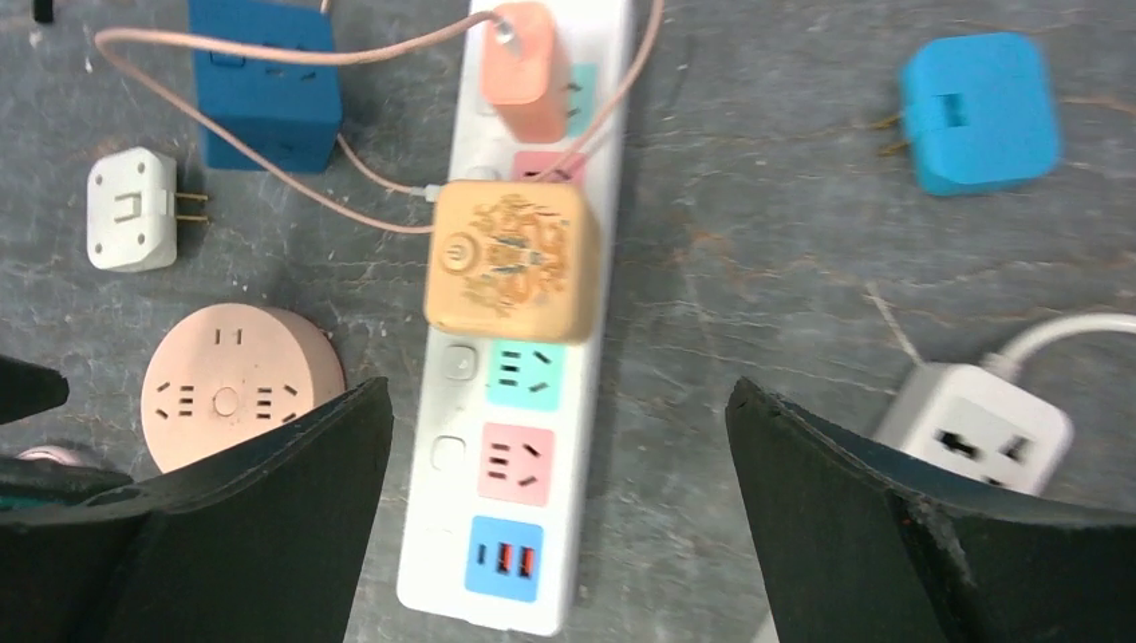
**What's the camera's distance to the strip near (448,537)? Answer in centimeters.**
roughly 26.1 cm

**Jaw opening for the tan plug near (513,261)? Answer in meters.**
roughly 0.062 m

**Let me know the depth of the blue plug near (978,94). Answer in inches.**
roughly 9.5 in

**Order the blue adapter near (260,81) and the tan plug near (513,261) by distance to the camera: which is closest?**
the tan plug

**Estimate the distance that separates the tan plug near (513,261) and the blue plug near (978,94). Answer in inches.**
roughly 8.2 in

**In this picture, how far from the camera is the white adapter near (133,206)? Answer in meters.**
roughly 0.315 m

